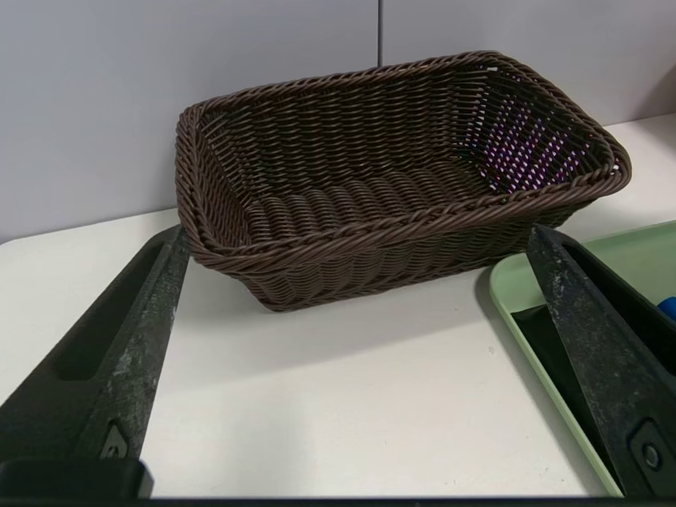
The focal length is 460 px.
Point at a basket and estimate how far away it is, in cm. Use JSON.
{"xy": [370, 180], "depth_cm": 44.5}
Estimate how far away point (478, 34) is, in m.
0.398
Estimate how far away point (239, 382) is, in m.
0.317
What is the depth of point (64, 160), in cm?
40.2
